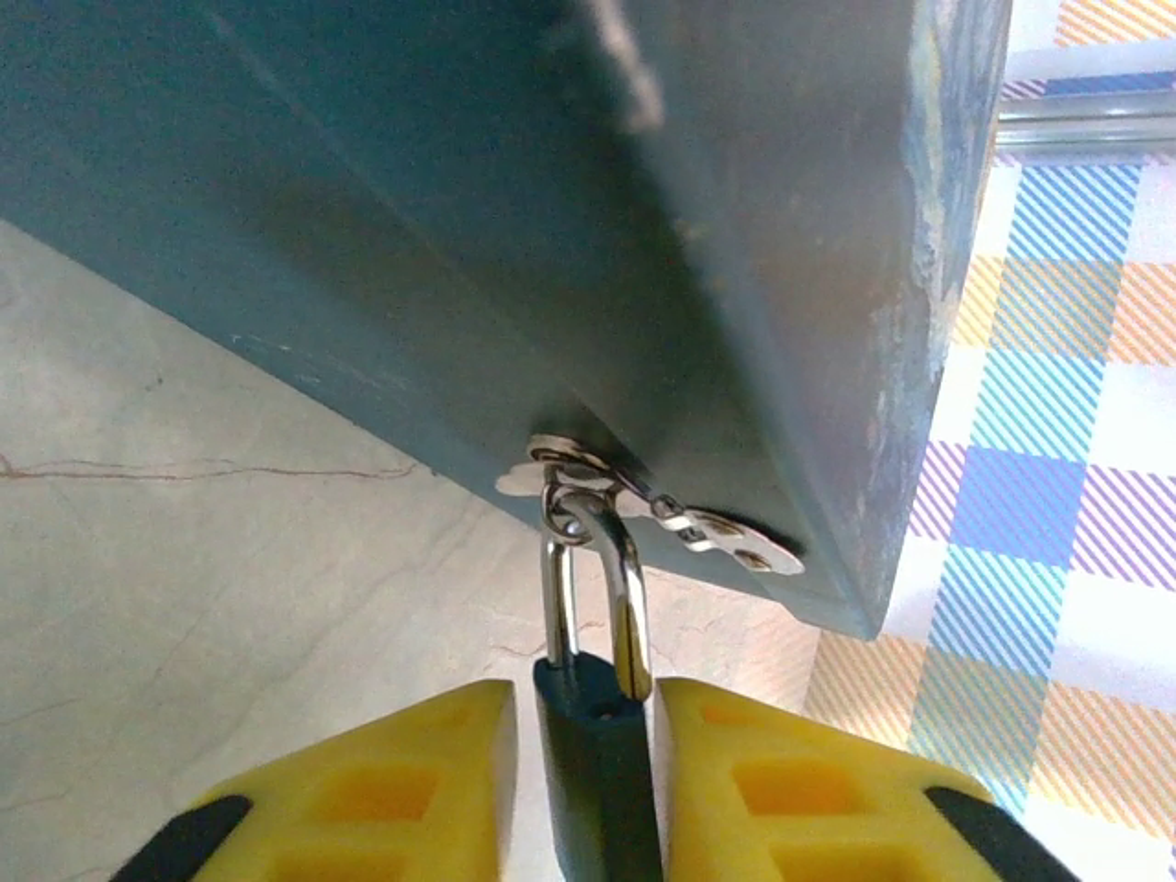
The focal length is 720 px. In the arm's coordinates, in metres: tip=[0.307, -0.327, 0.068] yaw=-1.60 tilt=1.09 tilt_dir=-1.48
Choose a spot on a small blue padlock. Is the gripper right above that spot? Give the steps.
Small blue padlock: at (598, 781)
Spot straight below the gripper: (316, 620)
Offset right in the picture ≈ -0.010 m (measured in the arm's xy plane; from this camera angle, the point appears right of the landing spot)
Offset up in the picture ≈ 0.001 m
Picture right, in the arm's axes = (cos(yaw), sin(yaw)) = (cos(-1.60), sin(-1.60)) = (-0.029, -1.000)
Picture up, in the arm's axes = (-sin(yaw), cos(yaw)) = (1.000, -0.029)
Move = offset right × picture right + offset up × picture up = -0.010 × (-0.029, -1.000) + 0.001 × (1.000, -0.029) = (0.001, 0.010) m
Goal = tip + move = (0.307, -0.327) + (0.001, 0.010) = (0.308, -0.317) m
Length of the move = √(0.001² + 0.010²) = 0.010 m
Lined up (within 0.02 m)? 0.010 < 0.02, so yes
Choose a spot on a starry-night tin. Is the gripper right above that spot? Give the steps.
Starry-night tin: at (552, 221)
Spot straight below the gripper: (316, 620)
Offset right in the picture ≈ -0.030 m (measured in the arm's xy plane; from this camera angle, the point appears right of the landing spot)
Offset up in the picture ≈ 0.062 m
Picture right, in the arm's axes = (cos(yaw), sin(yaw)) = (cos(-1.60), sin(-1.60)) = (-0.029, -1.000)
Picture up, in the arm's axes = (-sin(yaw), cos(yaw)) = (1.000, -0.029)
Move = offset right × picture right + offset up × picture up = -0.030 × (-0.029, -1.000) + 0.062 × (1.000, -0.029) = (0.063, 0.028) m
Goal = tip + move = (0.307, -0.327) + (0.063, 0.028) = (0.370, -0.299) m
Length of the move = √(0.063² + 0.028²) = 0.069 m
Lined up (within 0.02 m)? 0.069 ≥ 0.02, so no
